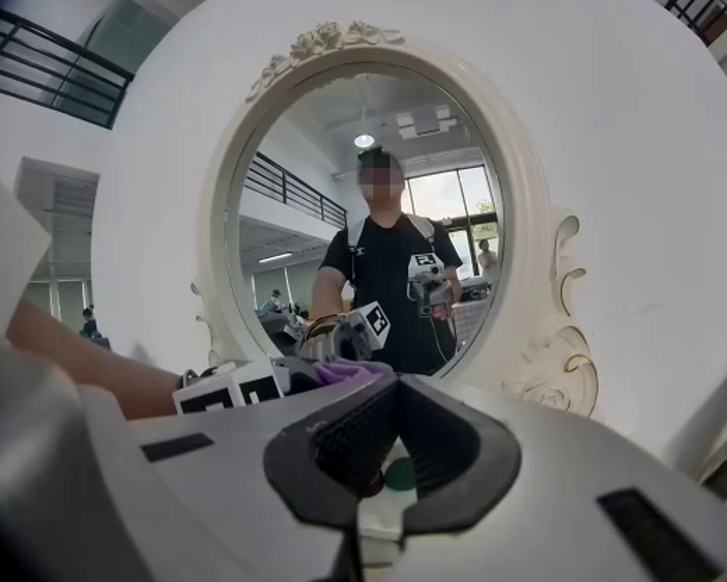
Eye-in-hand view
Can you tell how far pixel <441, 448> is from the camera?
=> 72 millimetres
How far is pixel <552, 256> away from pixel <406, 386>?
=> 217 millimetres
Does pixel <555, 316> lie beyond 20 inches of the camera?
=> nope
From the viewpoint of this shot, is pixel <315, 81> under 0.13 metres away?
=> nope
